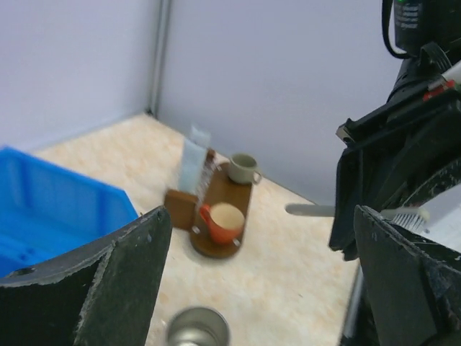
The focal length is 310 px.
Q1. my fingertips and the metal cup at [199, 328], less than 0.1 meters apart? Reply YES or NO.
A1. NO.

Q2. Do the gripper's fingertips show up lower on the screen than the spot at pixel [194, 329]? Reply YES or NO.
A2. NO.

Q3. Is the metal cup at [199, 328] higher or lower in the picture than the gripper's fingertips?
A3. Lower.

